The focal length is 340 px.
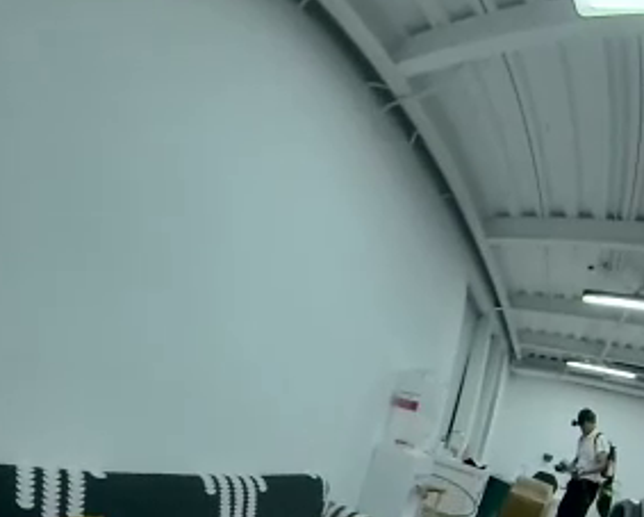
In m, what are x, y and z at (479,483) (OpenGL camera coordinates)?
(1.412, -1.670, -2.529)

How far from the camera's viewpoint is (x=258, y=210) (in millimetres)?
1254

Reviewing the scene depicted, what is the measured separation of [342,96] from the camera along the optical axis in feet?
6.121

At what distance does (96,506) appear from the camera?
560mm

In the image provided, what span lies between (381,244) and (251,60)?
3.680 feet

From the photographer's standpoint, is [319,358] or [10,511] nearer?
[10,511]

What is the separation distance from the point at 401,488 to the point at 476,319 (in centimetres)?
355.8

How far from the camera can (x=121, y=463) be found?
69.7 centimetres

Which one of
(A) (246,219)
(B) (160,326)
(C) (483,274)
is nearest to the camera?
(B) (160,326)

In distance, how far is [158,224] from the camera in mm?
910

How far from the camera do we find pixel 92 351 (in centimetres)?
69.1

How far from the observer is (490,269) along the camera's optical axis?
13.027ft

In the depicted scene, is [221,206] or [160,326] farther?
[221,206]

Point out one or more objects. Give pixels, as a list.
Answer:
- person (579,477)

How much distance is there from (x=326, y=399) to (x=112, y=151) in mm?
1304

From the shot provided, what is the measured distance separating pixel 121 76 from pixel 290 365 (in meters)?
1.134

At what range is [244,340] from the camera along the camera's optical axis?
1.133 meters

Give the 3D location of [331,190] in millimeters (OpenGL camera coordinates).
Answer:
(45, 304, -1658)
